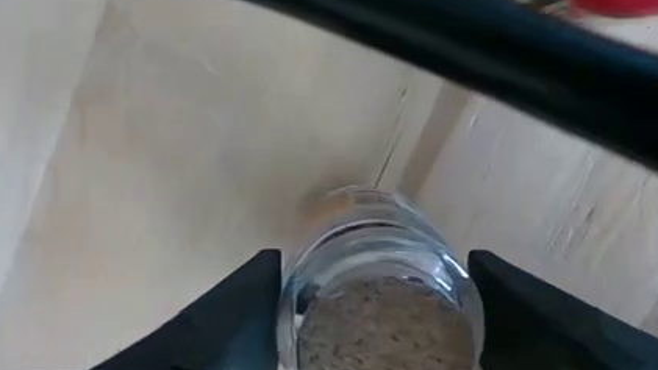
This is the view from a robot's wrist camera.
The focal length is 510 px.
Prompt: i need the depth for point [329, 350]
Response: approx. 3.5 inches

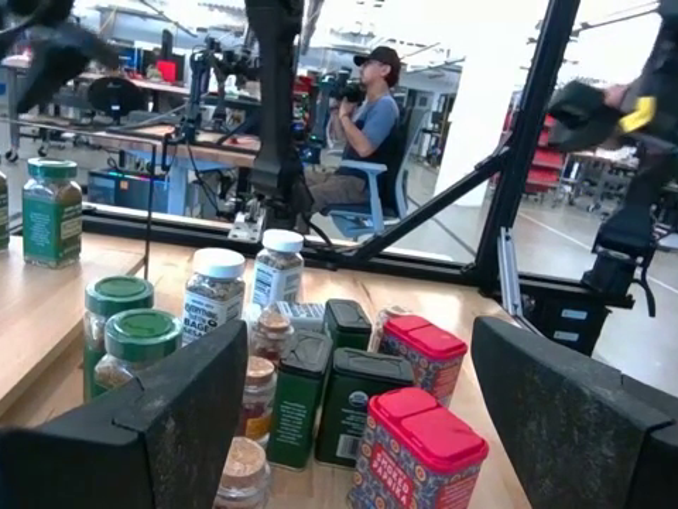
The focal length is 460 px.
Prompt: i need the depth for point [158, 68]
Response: approx. 142.1 inches

